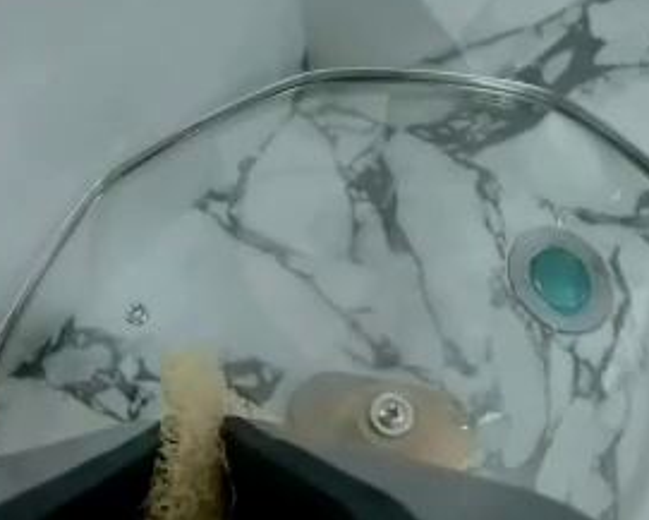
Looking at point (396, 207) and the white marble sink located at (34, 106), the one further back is point (396, 207).
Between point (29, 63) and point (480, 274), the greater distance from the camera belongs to point (480, 274).
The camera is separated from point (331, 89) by 0.251 m.
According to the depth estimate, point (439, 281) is 0.189 m from the camera.
